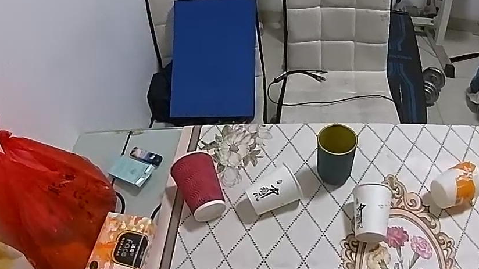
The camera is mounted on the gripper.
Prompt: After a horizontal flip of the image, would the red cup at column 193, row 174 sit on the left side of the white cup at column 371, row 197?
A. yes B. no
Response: B.

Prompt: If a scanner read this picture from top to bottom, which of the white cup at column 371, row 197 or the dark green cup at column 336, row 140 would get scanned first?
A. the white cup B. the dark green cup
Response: B.

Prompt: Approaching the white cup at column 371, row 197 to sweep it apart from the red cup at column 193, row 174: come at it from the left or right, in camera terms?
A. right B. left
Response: B.

